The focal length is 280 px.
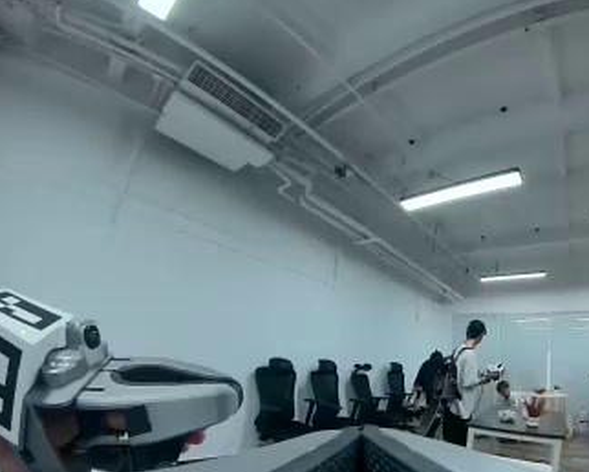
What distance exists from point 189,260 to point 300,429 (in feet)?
6.296

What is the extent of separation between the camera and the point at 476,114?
2271 millimetres

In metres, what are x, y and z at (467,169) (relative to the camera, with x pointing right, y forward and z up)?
(2.061, 2.984, 0.905)

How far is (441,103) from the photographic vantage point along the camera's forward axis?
2314mm

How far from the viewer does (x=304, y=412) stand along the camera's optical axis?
275.3 centimetres

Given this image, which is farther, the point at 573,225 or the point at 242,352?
the point at 573,225

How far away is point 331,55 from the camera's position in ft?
6.562

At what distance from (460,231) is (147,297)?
4.701 meters

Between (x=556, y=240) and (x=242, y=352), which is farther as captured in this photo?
(x=556, y=240)

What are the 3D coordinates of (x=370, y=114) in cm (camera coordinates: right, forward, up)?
(71.5, 269.4, 125.6)

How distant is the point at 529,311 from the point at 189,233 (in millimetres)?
5771

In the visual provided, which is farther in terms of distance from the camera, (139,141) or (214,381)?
(139,141)

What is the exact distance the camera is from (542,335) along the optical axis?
3.583 m

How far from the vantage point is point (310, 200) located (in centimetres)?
285.6

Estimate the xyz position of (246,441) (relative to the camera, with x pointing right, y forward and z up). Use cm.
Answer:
(-58.0, 231.8, -197.4)

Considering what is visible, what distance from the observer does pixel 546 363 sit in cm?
333.6

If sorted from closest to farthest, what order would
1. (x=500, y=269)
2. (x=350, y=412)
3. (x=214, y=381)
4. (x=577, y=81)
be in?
(x=214, y=381) → (x=577, y=81) → (x=350, y=412) → (x=500, y=269)

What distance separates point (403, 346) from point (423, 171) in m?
2.882

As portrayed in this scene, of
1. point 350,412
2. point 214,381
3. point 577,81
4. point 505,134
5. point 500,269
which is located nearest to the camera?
point 214,381

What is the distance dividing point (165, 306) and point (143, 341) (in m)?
0.342

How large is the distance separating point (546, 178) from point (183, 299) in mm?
4303

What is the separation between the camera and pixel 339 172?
7.809 ft

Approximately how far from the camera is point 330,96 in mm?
2263
